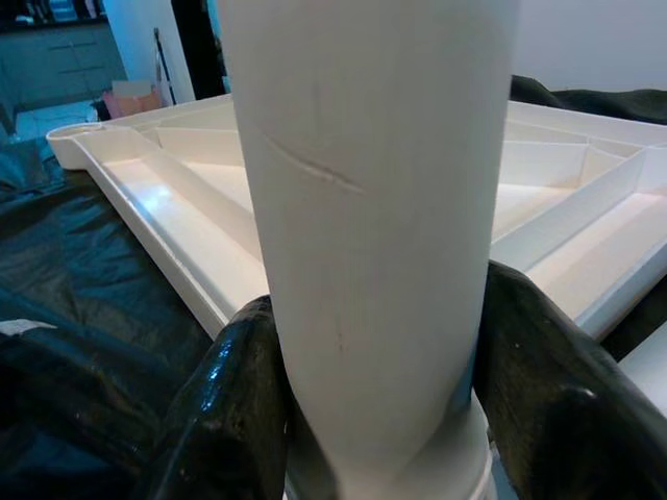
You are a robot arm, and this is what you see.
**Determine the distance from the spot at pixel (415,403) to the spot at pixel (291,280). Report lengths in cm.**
It's about 2.9 cm.

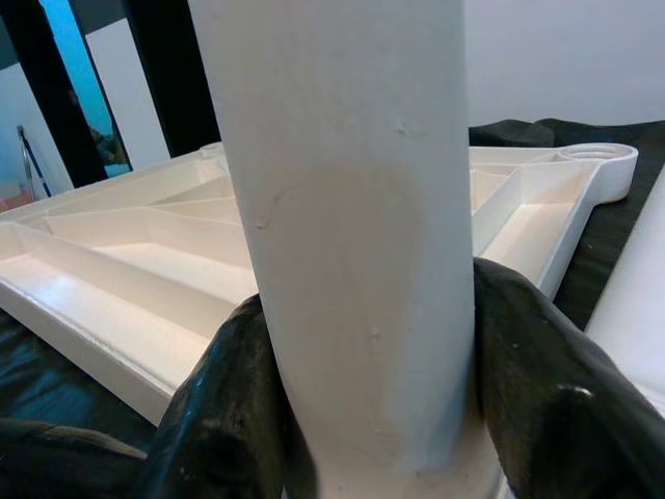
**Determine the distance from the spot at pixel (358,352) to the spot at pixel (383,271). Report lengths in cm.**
It's about 1.3 cm.

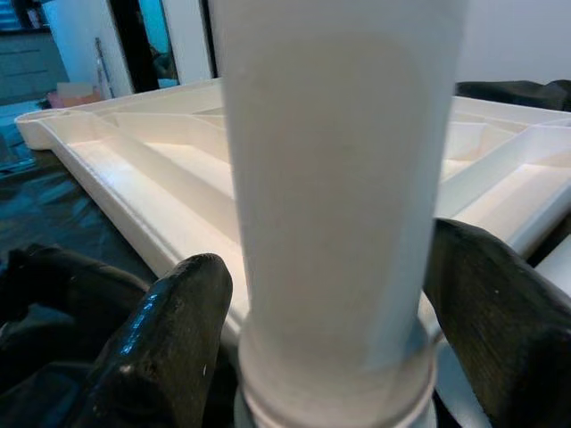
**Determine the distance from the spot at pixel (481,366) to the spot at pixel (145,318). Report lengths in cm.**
It's about 6.3 cm.

